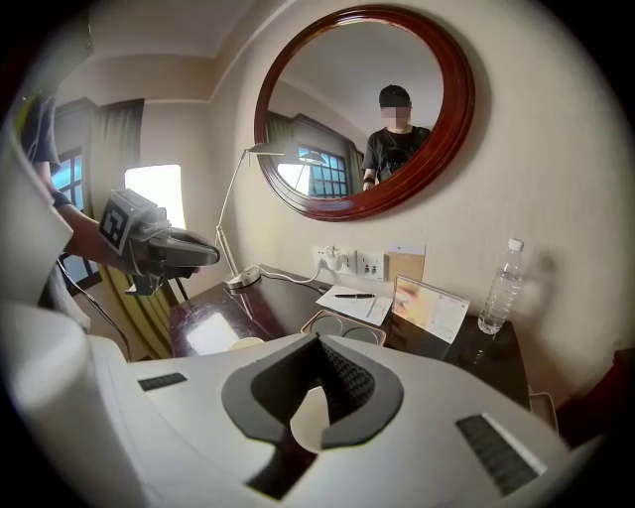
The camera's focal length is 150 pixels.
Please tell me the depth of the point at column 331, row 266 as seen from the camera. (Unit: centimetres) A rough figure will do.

47 cm

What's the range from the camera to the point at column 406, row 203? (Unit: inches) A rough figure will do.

13 in

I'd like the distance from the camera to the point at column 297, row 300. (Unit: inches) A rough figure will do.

20 in

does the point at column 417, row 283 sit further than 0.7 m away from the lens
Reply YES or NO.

NO

